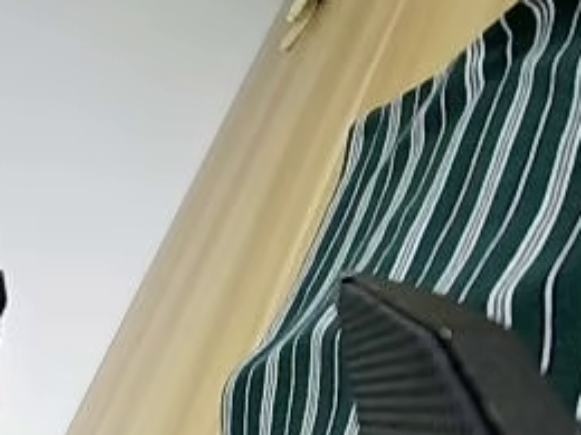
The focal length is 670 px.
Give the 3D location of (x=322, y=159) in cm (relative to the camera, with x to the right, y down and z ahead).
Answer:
(2.0, -3.9, 46.4)

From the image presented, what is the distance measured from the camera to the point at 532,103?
0.886ft

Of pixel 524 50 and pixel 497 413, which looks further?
pixel 524 50

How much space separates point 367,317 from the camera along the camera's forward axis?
9.2 centimetres

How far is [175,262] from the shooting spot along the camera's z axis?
2.140ft

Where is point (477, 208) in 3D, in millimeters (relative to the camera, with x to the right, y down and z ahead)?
(66, -3, 264)

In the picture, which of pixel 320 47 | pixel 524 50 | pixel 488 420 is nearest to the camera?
pixel 488 420

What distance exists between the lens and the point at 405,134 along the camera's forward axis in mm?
352

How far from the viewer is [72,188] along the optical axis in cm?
69.9

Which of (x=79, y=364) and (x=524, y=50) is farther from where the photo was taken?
(x=79, y=364)

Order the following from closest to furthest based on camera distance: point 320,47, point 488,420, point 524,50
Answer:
point 488,420, point 524,50, point 320,47

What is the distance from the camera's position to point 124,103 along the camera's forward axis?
2.466 feet

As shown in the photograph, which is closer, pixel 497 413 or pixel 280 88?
pixel 497 413

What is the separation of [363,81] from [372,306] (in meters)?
0.400

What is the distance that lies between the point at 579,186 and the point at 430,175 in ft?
0.305

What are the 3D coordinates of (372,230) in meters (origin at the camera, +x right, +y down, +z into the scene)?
(0.037, 0.006, 0.336)

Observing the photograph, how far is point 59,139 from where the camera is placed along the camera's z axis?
70.2cm

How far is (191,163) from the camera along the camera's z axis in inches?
30.64

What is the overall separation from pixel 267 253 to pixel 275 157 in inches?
4.62

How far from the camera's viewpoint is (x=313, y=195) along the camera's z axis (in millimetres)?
442

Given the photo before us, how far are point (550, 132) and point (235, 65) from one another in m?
0.624

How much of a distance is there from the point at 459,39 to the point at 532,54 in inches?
3.71

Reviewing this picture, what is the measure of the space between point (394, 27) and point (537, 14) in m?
0.197
